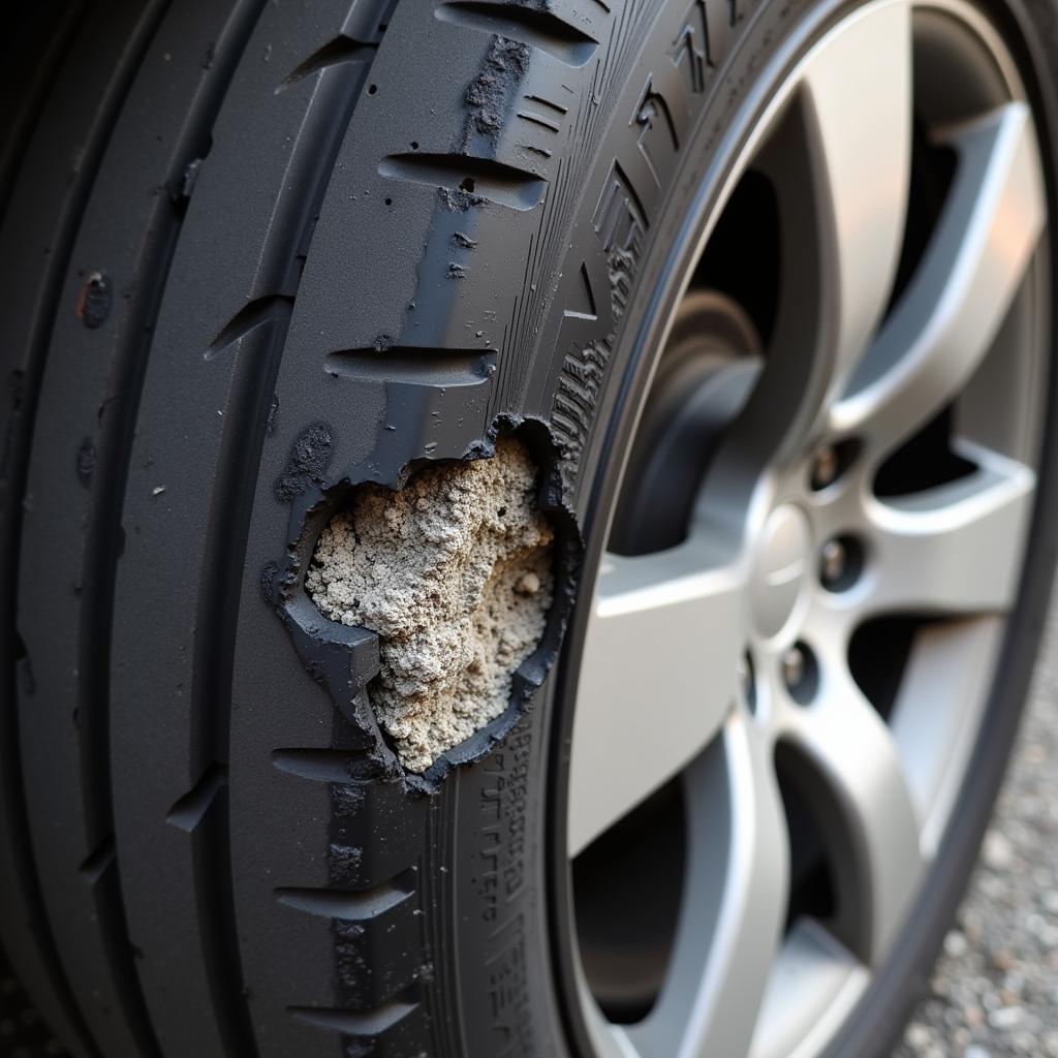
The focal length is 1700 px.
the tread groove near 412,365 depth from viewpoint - 48 cm
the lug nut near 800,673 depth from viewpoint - 75 cm
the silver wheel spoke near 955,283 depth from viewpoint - 73 cm
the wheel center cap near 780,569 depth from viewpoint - 69 cm
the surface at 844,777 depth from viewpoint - 74 cm
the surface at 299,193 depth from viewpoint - 49 cm
